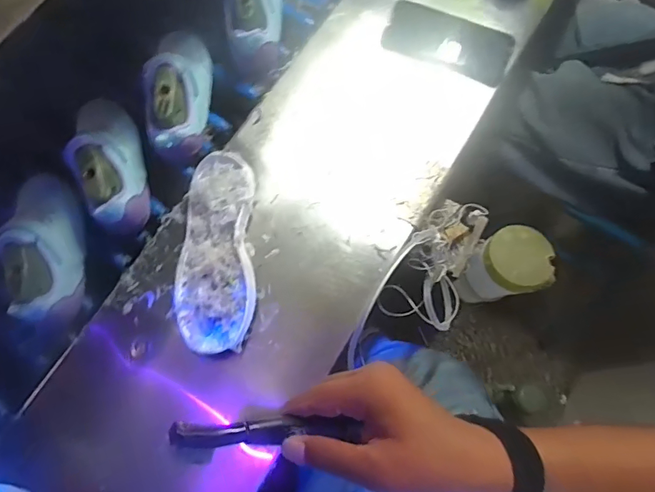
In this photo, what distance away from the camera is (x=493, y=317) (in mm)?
1161

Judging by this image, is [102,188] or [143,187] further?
[143,187]

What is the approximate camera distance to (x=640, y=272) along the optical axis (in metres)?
0.771

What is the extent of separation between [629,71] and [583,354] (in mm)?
576

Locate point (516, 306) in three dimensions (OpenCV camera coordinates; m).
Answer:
(0.431, 0.141, 1.088)

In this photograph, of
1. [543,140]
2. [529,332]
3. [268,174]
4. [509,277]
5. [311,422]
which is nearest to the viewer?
[311,422]

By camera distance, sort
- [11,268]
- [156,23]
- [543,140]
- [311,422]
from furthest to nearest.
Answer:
[156,23] > [543,140] > [11,268] > [311,422]

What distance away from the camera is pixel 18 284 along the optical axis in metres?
0.440

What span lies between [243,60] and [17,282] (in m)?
0.380

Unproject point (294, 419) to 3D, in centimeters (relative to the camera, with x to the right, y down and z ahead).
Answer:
(-2.4, 12.3, 32.1)

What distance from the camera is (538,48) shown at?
2.817ft

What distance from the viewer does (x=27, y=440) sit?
0.479m

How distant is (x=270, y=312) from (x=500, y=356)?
2.832 feet

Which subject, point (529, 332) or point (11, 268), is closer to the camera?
point (11, 268)

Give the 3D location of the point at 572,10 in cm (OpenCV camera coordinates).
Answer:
(40.9, -39.5, 81.7)

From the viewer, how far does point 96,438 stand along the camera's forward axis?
51.8 cm

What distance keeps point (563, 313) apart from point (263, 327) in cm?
75.5

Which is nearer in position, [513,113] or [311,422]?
[311,422]

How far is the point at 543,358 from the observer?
113.5 centimetres

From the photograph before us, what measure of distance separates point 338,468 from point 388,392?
5.7 centimetres

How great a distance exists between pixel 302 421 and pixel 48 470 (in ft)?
1.172

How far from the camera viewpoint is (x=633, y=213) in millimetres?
705

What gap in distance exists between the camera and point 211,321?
0.452 m
